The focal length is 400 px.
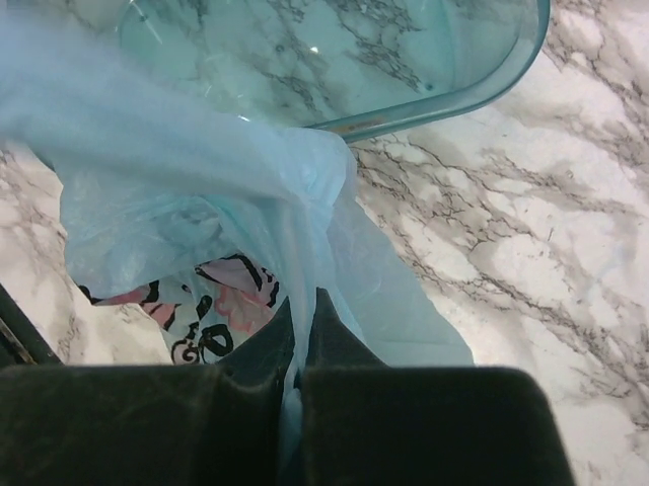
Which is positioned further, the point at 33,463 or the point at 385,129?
the point at 385,129

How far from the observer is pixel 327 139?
0.586 ft

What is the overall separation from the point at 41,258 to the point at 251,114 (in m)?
0.223

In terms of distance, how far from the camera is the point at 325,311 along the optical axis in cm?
11.7

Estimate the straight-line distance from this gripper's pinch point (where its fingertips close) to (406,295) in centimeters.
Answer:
17.0

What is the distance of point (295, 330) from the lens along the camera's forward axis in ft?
0.331

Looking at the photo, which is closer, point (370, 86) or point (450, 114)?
point (450, 114)

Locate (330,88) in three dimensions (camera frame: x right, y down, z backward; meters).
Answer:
(0.002, -0.136, -0.343)

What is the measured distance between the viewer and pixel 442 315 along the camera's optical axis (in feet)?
1.029

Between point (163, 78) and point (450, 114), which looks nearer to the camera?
point (450, 114)

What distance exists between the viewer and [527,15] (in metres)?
0.256

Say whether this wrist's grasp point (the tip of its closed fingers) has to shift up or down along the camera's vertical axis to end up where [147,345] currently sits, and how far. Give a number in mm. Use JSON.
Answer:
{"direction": "down", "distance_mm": 64}

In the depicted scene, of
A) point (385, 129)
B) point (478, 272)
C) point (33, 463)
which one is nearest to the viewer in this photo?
point (33, 463)

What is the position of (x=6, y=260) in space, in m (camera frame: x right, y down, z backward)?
(-0.282, 0.014, -0.345)

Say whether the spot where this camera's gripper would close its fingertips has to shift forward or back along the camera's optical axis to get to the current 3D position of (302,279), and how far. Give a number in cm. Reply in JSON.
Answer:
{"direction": "back", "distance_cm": 1.8}

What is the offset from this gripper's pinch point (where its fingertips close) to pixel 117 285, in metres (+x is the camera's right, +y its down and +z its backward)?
(-0.084, -0.003, -0.021)

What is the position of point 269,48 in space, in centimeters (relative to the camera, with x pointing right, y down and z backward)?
(-5.2, -17.6, -35.2)

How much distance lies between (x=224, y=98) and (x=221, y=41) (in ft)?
0.183

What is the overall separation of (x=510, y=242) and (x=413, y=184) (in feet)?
0.296

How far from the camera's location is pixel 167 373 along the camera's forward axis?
34 millimetres

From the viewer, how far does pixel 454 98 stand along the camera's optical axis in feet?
0.816

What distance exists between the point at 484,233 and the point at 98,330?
1.079 ft

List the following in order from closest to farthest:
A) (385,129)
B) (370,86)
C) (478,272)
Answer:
(385,129), (478,272), (370,86)

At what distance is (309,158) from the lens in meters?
0.171

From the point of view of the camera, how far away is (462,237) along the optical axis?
320mm

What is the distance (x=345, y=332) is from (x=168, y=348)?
0.868 feet

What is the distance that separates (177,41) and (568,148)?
0.352m
